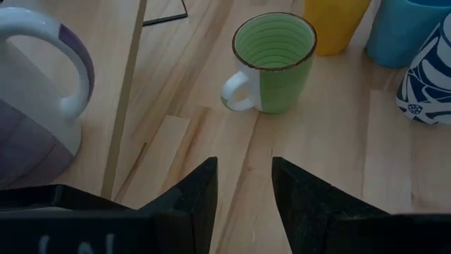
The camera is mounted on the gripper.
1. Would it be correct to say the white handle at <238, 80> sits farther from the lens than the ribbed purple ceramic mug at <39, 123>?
yes
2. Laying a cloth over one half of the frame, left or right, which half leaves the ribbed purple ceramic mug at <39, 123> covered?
left
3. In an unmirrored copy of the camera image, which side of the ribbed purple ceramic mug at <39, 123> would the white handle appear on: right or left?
right
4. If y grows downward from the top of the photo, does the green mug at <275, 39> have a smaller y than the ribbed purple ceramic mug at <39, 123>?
yes
